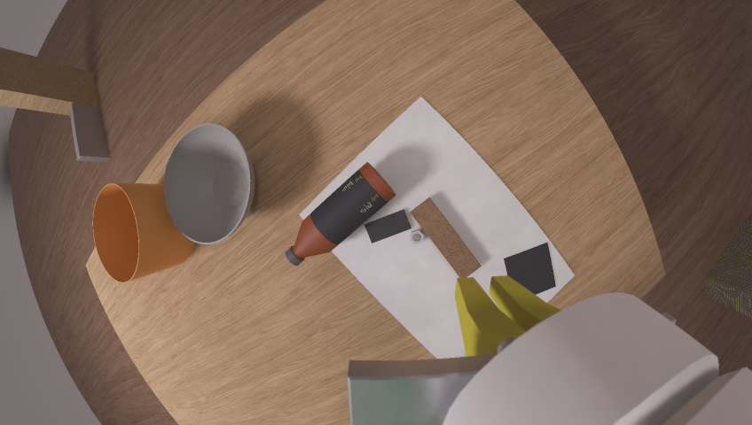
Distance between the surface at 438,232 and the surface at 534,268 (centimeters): 18 cm
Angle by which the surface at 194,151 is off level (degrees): 55°
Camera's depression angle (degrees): 81°
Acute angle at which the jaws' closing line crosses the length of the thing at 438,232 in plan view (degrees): 51°
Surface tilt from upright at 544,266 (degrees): 90°
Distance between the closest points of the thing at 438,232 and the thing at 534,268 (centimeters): 4 cm
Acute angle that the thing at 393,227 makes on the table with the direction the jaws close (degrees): 22°
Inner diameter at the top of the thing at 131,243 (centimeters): 18 cm
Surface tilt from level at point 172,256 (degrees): 89°
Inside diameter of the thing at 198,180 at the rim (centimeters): 19 cm
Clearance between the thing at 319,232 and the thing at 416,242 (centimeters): 6 cm
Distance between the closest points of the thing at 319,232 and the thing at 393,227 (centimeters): 1 cm
